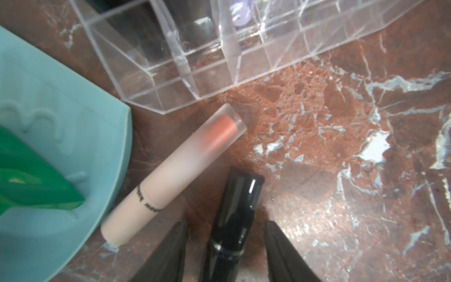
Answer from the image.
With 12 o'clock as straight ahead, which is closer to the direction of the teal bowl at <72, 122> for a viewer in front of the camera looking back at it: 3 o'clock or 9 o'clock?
3 o'clock

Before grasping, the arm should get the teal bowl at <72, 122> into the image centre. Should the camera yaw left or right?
Left

